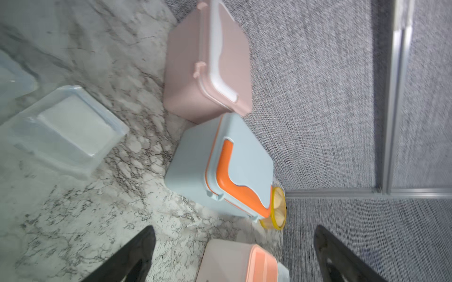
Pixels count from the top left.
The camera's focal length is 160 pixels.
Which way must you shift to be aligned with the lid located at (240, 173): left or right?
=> right
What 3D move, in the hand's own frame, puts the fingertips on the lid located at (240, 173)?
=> right by 1.9cm, down by 8.9cm, forward by 17.3cm
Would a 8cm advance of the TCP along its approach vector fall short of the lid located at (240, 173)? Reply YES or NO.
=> YES
